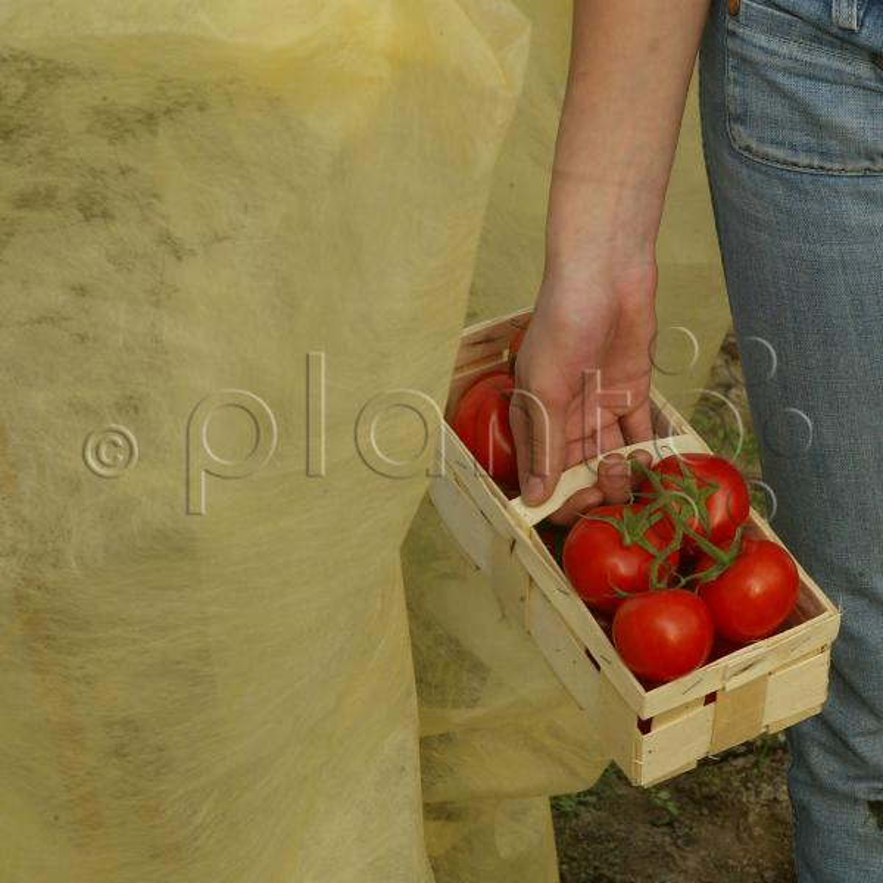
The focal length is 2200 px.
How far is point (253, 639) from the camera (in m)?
1.241
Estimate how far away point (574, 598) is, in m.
1.416
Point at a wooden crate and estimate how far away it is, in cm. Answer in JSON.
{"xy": [589, 651], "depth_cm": 141.2}
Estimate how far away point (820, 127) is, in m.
1.358
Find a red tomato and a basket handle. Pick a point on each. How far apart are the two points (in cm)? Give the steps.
Red tomato: at (489, 427), depth: about 150.4 cm
Basket handle: at (590, 474), depth: about 150.4 cm
Gap in the image plane: about 7.6 cm
Depth gap = 150.4 - 150.4 = 0.0 cm
Total distance = sqrt(gap in the image plane^2 + depth gap^2) = sqrt(7.6^2 + 0.0^2) = 7.6 cm
